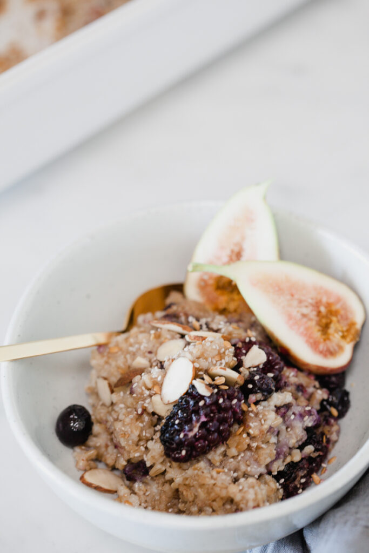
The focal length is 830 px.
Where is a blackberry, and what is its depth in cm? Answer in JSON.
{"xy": [201, 423], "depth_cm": 23.6}
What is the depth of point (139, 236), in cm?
29.9
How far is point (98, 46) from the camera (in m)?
0.335
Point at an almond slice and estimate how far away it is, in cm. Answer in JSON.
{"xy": [177, 380], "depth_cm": 24.6}
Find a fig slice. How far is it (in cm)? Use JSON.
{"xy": [300, 311], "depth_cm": 28.5}
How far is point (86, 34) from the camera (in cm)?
33.3
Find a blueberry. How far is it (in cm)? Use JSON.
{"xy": [73, 425], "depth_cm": 26.0}
